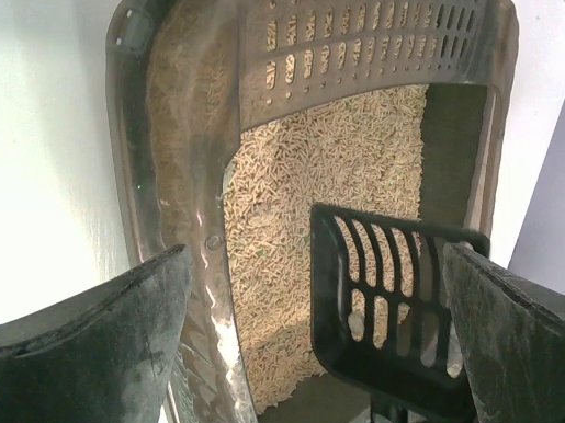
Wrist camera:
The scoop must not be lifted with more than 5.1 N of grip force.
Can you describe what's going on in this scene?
A dark slotted scoop is held between two gripper fingers above a plastic tray on a pale surface. The tray holds a layer of small tan pellets, which look like litter, and has a row of slots along one end.
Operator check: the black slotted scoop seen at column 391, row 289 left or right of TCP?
right
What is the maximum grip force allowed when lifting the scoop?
The maximum grip force is 5.1 N.
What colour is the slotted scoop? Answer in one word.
Black
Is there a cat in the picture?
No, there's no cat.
